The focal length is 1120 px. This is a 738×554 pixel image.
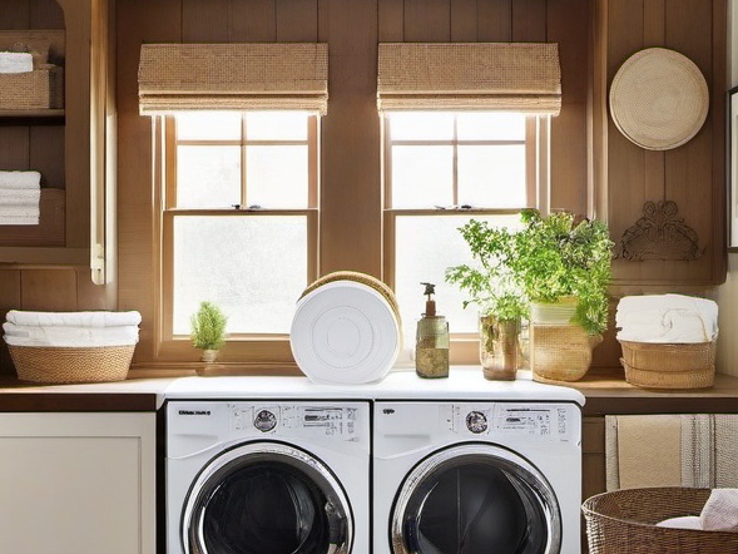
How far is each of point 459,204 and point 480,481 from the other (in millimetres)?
1142

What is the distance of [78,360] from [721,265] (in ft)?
6.91

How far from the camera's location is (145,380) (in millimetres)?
3548

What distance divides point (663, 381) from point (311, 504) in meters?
1.13

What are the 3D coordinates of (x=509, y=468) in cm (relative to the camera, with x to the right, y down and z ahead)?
(39, 54, 318)

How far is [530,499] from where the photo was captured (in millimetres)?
3194

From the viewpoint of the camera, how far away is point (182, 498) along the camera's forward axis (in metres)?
3.12

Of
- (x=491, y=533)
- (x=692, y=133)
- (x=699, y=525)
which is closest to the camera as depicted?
(x=699, y=525)

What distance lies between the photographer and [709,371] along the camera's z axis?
345cm

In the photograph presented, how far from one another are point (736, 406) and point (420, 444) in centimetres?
90

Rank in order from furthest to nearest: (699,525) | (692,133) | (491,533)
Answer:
(692,133), (491,533), (699,525)

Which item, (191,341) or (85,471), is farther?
(191,341)

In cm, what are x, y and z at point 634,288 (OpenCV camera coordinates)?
(87, 4, 378)

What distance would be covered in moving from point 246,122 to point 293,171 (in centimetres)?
24

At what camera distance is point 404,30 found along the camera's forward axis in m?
3.92

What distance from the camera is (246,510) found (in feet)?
10.3

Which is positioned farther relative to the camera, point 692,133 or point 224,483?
point 692,133

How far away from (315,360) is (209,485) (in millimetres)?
508

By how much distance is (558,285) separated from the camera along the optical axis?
349 centimetres

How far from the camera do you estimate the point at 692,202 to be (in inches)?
149

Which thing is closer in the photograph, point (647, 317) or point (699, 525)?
point (699, 525)

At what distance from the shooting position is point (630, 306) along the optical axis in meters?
3.56

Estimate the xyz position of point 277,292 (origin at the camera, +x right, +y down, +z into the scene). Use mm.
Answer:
(-322, 55, 3917)
